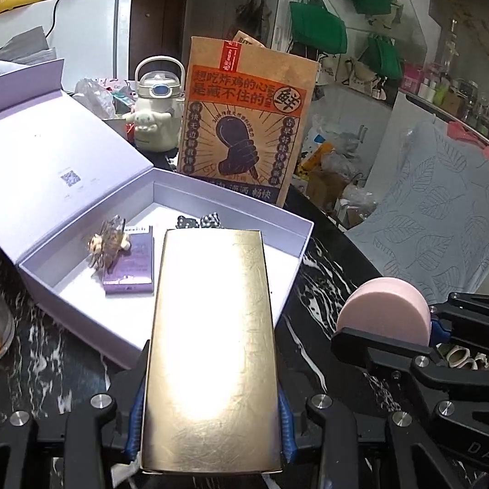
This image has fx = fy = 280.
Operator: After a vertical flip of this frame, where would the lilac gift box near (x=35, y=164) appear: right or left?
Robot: left
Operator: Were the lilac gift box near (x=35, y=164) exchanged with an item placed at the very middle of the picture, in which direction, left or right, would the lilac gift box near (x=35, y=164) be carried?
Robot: right
